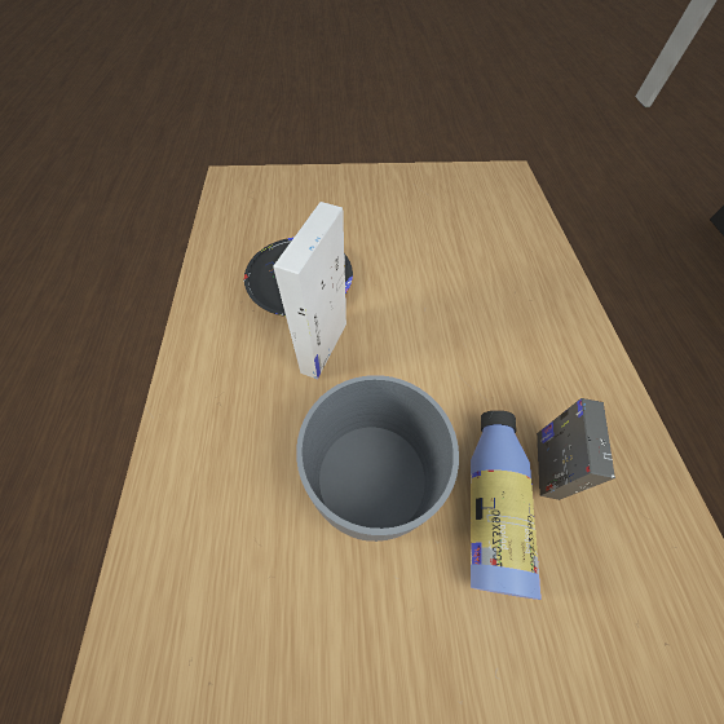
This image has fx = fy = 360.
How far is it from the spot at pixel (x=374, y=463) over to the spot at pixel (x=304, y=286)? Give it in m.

0.170

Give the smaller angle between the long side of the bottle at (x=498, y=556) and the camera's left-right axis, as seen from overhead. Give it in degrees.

81

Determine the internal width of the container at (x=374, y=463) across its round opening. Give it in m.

0.103

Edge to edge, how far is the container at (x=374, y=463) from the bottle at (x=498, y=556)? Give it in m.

0.029

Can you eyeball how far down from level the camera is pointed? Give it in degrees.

59

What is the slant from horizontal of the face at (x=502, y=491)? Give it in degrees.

17

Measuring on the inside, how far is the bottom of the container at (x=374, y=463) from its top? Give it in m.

0.088

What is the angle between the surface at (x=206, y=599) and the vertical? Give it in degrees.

90

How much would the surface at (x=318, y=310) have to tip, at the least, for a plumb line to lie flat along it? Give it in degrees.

0

